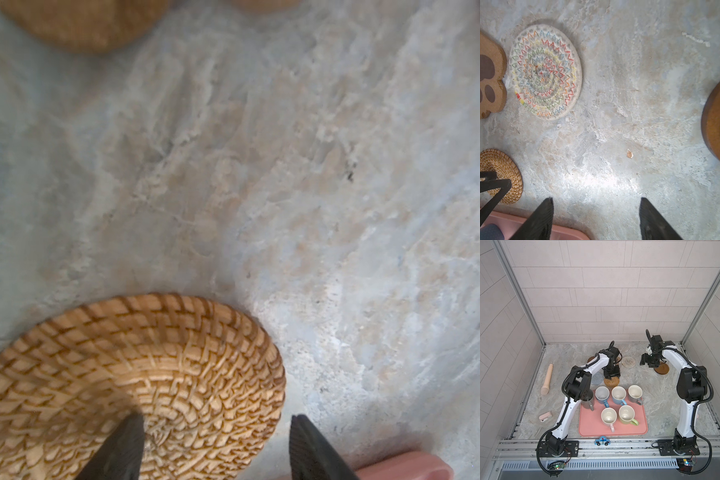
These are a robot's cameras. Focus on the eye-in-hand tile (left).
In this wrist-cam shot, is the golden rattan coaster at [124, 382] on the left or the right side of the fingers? left
